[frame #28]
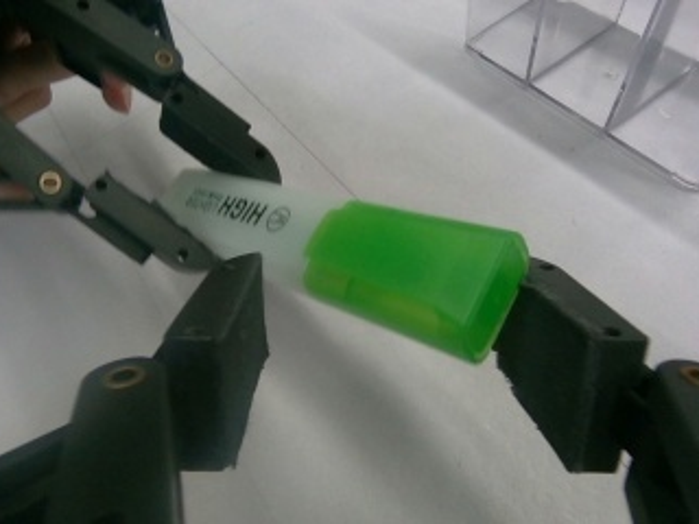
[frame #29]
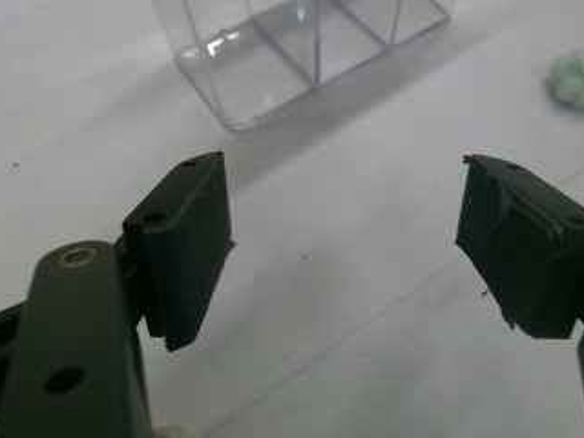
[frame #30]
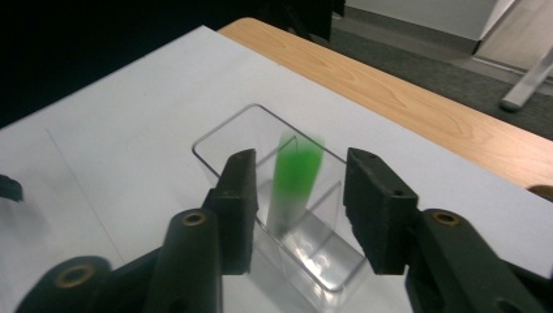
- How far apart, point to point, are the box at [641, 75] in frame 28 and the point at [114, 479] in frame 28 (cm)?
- Roughly 20.2 cm in a straight line.
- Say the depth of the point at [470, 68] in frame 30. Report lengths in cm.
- It's about 149.2 cm away.
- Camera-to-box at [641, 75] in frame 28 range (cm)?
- Roughly 17.4 cm from the viewpoint.
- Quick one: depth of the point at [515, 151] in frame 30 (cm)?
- Estimated at 31.2 cm.
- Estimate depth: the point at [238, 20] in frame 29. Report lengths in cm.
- Depth: 19.7 cm.
